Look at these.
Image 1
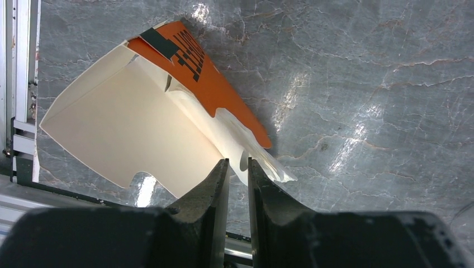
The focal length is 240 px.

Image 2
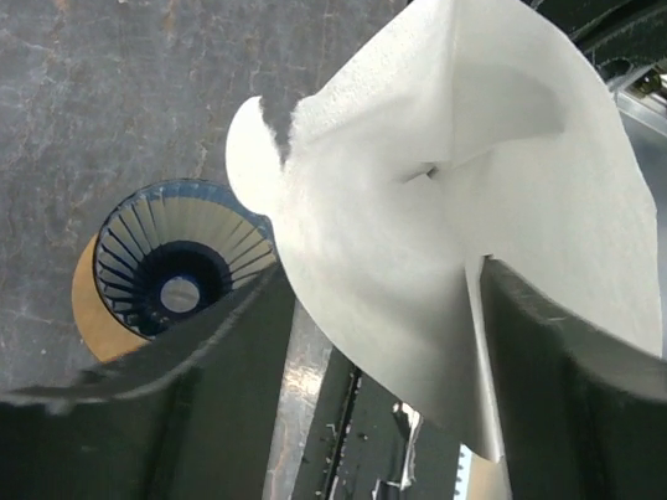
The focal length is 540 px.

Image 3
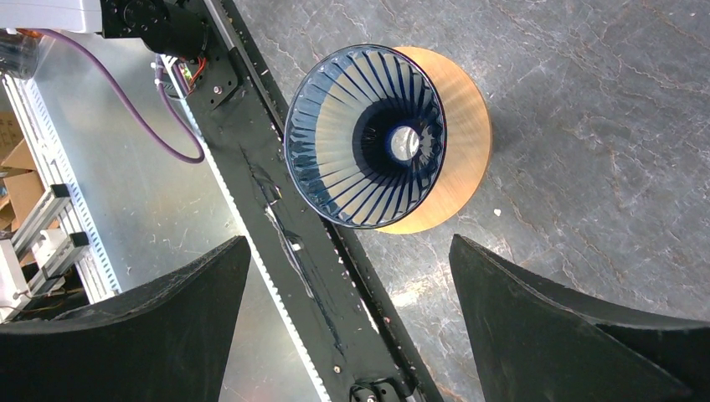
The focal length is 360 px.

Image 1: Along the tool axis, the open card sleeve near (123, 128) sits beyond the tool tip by 14 millimeters.
